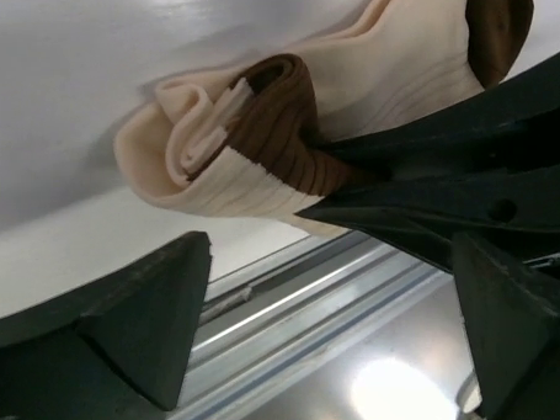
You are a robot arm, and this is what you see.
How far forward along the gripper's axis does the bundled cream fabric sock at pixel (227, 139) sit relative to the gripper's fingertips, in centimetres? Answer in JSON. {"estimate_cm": 2.2}
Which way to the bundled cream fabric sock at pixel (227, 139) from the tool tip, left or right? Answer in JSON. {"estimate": "left"}
